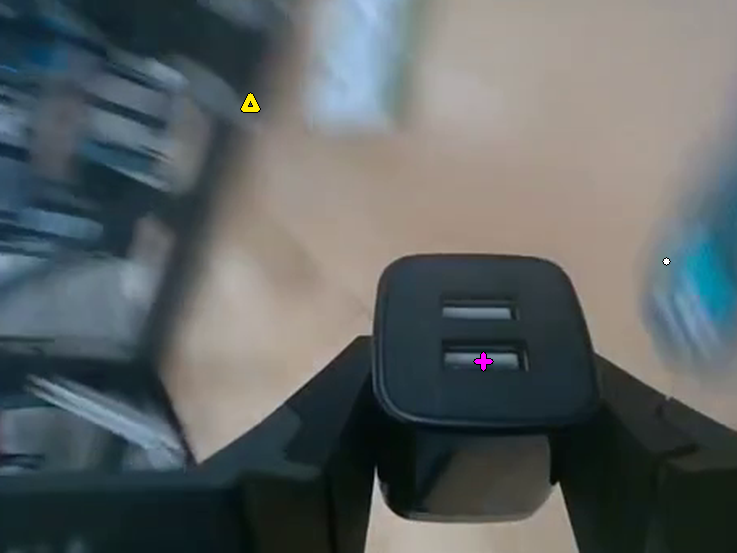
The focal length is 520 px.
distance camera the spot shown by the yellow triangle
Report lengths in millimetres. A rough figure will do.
512
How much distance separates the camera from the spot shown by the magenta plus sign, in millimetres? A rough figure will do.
74
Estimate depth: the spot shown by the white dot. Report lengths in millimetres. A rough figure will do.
187
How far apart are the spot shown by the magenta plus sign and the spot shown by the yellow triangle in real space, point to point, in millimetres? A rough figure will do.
489
